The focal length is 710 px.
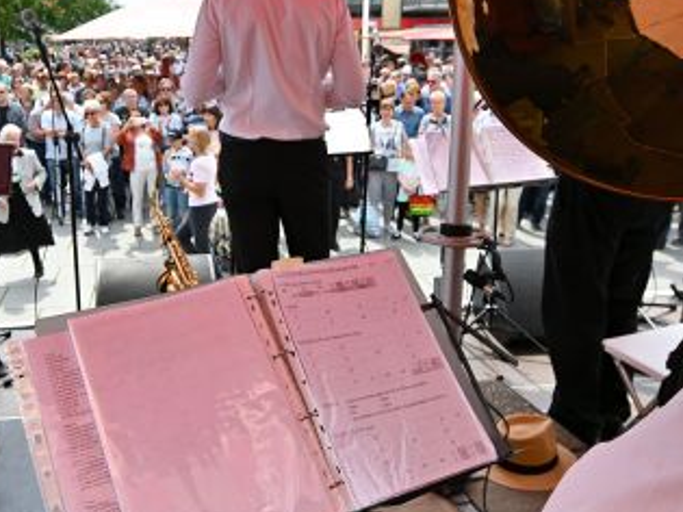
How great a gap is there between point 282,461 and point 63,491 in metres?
0.36

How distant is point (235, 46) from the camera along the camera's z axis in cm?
268

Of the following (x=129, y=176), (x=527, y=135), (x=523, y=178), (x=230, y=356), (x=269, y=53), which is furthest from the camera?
(x=129, y=176)

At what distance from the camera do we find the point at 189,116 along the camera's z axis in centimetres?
985

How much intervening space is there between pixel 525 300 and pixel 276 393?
3.27 metres

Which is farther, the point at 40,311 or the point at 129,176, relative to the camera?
the point at 129,176

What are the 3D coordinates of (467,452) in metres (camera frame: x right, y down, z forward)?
(0.23, 0.37, 1.41)

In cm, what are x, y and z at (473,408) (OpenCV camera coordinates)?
(26, 30, 148)

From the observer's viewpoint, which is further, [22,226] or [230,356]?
[22,226]

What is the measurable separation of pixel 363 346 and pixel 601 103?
62cm

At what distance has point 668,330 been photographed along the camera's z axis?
2704 mm

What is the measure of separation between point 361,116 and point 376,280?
4.07 metres

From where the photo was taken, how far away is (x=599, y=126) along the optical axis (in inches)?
42.2

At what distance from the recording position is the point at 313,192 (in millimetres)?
2921

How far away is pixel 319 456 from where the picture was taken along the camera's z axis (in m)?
1.28

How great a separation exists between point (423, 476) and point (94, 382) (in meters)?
0.62

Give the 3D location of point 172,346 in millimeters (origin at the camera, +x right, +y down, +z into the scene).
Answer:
(-292, 153, 1214)

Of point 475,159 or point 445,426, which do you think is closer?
point 445,426

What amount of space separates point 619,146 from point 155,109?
9.81m

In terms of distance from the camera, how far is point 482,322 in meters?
4.48

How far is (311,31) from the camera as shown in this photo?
2703 mm

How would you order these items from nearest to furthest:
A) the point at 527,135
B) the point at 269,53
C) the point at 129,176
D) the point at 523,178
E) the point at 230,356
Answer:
the point at 527,135
the point at 230,356
the point at 269,53
the point at 523,178
the point at 129,176

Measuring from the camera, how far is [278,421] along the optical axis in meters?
1.26
